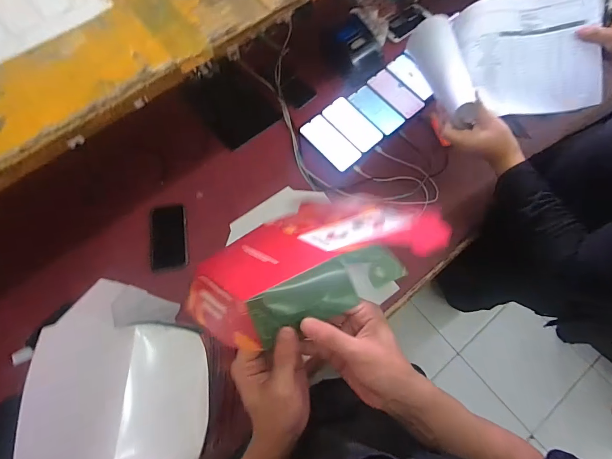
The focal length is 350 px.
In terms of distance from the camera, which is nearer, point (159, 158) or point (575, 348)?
point (159, 158)

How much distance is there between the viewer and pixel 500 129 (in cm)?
53.4

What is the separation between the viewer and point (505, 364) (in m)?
1.45

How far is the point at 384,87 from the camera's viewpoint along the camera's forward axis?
93.7 centimetres

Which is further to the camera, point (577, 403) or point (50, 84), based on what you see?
point (577, 403)

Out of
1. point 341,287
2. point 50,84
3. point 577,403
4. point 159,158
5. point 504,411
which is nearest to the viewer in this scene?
point 341,287

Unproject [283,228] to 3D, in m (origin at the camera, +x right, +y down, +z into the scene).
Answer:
(-0.028, -0.002, 0.469)

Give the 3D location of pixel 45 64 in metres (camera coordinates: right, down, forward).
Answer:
(-0.318, -0.202, 0.444)

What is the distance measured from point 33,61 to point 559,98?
81.9 centimetres

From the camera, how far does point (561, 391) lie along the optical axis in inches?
54.99

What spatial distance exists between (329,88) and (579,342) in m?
1.42

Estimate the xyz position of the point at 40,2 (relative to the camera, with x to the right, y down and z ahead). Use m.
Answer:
(-0.342, -0.295, 0.469)

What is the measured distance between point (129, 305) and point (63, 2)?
409 mm

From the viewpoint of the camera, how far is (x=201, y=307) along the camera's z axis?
16.61 inches

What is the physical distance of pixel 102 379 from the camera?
0.46 m

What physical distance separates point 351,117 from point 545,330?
1.27 metres

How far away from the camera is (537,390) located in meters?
1.40

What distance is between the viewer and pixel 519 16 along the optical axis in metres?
0.62

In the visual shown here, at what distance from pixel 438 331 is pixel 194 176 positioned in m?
1.17

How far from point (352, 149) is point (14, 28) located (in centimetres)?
64.4

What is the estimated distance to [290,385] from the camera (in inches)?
13.34

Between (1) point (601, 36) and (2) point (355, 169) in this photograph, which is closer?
(1) point (601, 36)

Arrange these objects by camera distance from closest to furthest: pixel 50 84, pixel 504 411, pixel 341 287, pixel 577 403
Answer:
pixel 341 287 < pixel 50 84 < pixel 504 411 < pixel 577 403
